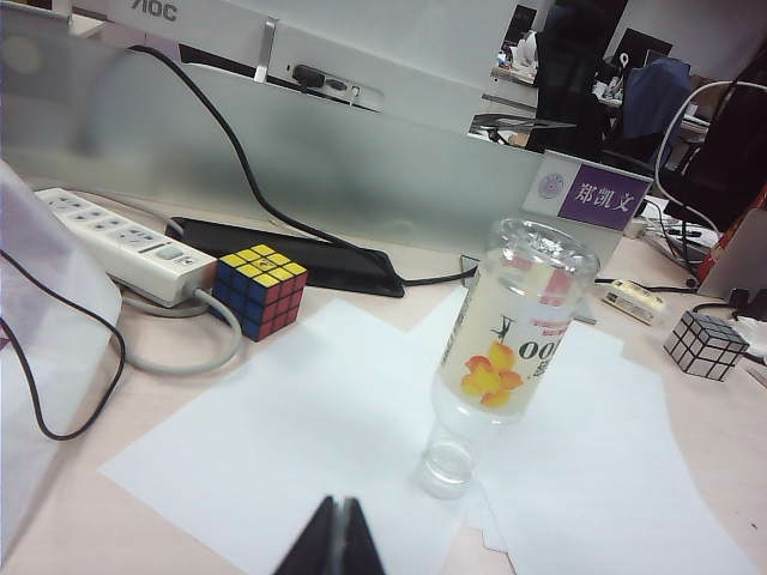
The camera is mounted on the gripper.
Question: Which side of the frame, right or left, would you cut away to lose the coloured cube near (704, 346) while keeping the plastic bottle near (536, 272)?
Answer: right

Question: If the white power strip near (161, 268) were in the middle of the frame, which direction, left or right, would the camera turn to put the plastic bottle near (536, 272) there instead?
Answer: right

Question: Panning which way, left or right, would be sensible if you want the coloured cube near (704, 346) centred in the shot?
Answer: right

